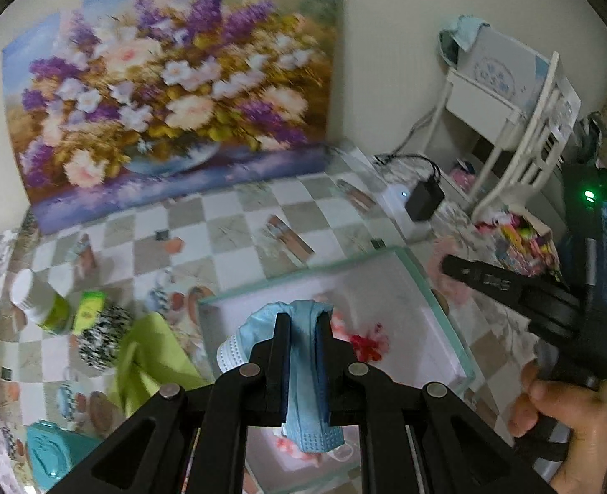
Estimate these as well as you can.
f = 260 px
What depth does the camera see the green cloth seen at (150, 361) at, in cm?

24.2 cm.

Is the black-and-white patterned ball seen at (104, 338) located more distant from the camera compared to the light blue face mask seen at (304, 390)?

yes

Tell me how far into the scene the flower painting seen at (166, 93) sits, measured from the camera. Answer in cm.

29.6 cm, roughly.

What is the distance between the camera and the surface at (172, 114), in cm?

Depth: 32.1 cm.

